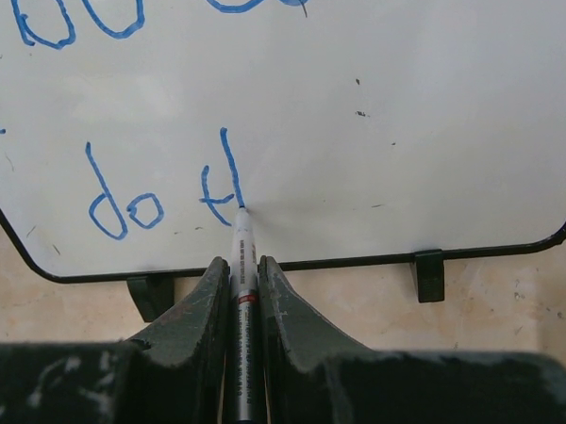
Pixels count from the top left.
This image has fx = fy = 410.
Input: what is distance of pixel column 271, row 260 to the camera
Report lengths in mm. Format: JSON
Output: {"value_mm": 138}
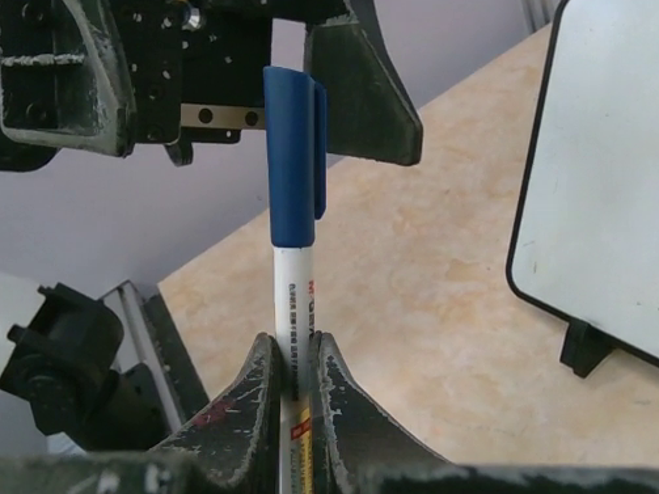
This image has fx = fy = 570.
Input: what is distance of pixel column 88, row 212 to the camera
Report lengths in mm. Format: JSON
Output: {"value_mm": 709}
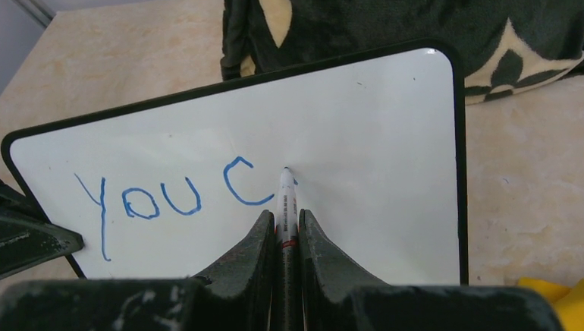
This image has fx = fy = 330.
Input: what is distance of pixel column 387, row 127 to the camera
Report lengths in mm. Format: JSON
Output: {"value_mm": 192}
